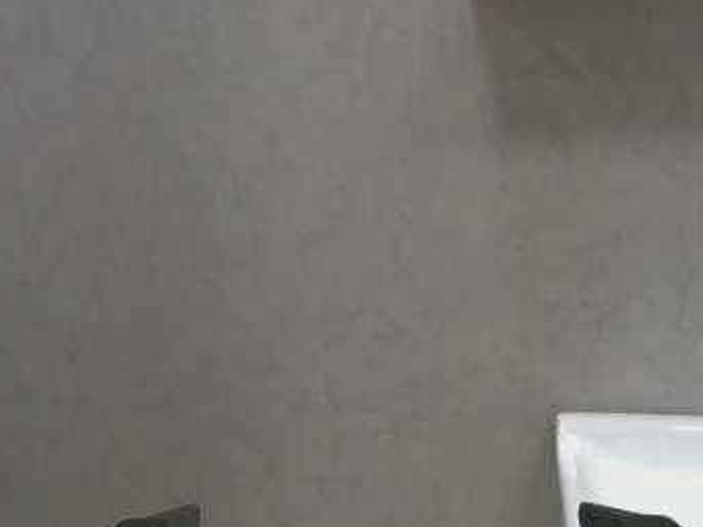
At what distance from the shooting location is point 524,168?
0.22 meters

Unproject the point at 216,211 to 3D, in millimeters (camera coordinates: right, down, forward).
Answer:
(-39, -15, 238)

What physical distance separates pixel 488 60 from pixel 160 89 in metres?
0.09

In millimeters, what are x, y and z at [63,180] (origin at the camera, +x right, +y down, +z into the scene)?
(-87, -25, 247)

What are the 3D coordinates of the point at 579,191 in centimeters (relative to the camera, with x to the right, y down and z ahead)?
(6.1, -1.9, 21.8)

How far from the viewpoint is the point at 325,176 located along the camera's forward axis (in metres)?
0.23

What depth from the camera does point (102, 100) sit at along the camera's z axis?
24.1cm

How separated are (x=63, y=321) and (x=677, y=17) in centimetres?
19.5

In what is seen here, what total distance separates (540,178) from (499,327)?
0.138 feet

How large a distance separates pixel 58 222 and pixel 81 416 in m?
0.06

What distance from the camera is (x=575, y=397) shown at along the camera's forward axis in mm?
224

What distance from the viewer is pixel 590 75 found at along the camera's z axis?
0.703 feet

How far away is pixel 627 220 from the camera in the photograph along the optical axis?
0.22m

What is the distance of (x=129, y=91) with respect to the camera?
239mm

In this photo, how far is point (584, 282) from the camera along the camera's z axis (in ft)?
0.72

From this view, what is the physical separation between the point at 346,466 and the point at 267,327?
1.88 inches

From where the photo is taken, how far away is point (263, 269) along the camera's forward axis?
0.24 metres

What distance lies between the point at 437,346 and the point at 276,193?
63 millimetres
